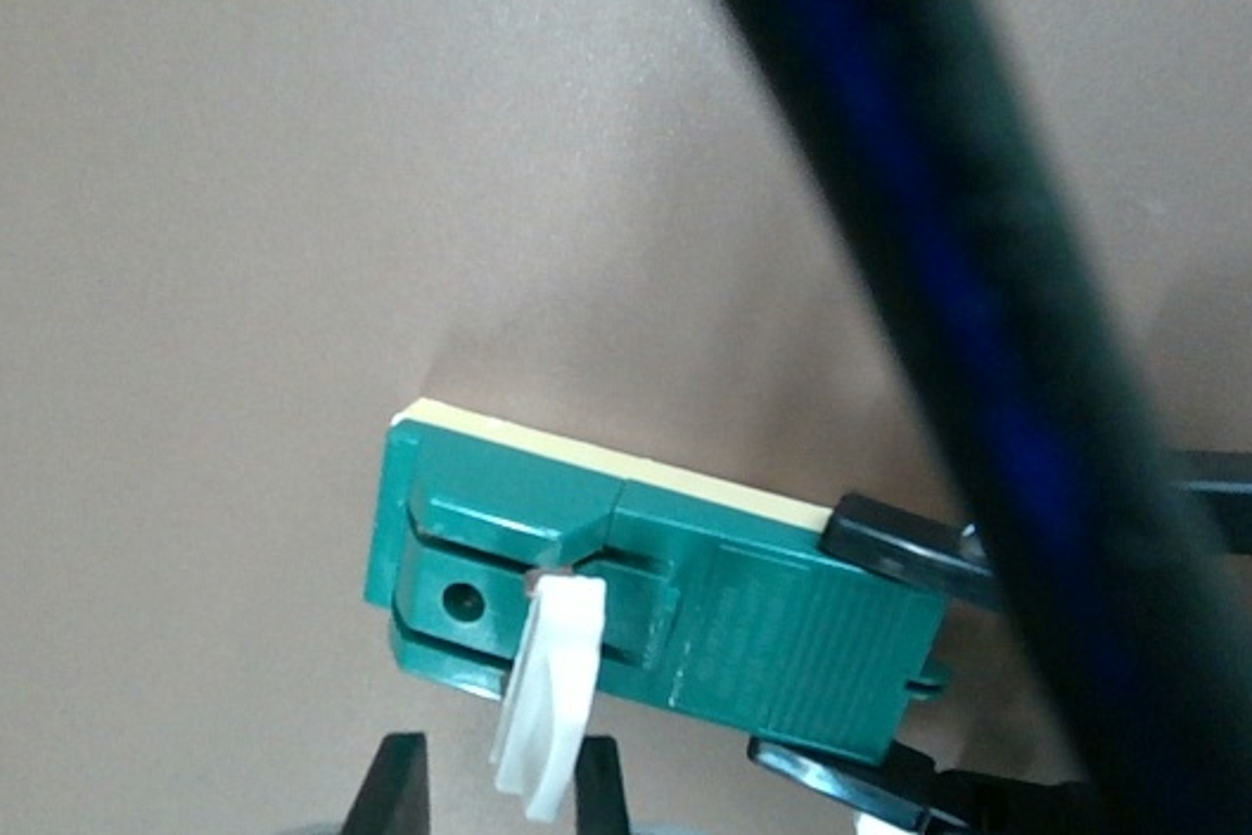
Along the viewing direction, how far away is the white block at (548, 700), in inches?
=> approx. 5.6 in
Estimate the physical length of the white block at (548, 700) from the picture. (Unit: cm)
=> approx. 3.9 cm
